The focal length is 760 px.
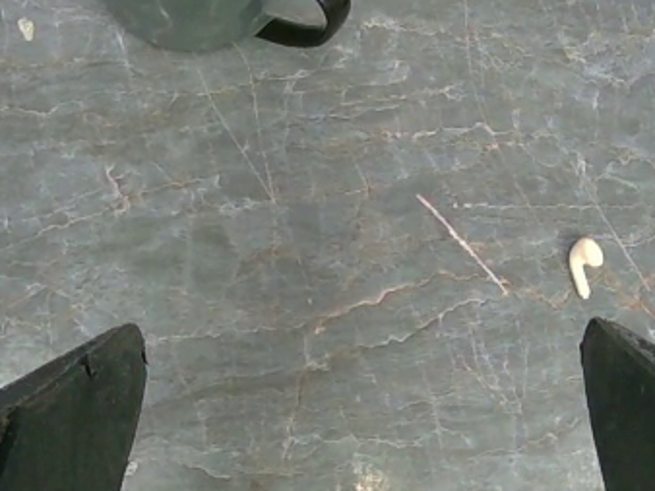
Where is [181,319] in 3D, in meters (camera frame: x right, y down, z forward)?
(-0.065, 0.033, 0.346)

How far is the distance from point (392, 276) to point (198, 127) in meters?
0.118

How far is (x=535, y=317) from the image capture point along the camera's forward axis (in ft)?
1.285

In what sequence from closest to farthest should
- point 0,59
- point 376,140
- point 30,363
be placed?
point 30,363 → point 0,59 → point 376,140

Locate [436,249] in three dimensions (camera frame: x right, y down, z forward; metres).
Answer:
(0.056, 0.002, 0.384)

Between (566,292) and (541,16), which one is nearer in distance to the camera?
(566,292)

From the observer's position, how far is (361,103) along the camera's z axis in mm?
389

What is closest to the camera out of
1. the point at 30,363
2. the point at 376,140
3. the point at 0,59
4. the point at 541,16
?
the point at 30,363

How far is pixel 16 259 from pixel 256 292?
0.105 m

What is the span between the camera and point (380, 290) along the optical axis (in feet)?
1.223

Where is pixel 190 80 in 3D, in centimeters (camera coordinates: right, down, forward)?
(-6.5, -7.9, 36.8)

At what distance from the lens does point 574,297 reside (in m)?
0.400

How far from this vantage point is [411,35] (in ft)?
1.326

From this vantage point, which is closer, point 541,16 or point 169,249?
point 169,249

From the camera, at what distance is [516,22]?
1.390 ft

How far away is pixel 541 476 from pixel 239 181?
0.687ft

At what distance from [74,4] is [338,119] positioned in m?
0.135

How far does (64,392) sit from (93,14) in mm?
290

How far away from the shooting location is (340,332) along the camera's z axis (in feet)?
1.192

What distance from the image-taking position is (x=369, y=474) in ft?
1.161

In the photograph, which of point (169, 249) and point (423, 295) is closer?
point (169, 249)

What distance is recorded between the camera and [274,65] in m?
0.381

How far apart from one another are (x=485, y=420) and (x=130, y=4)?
0.255 m
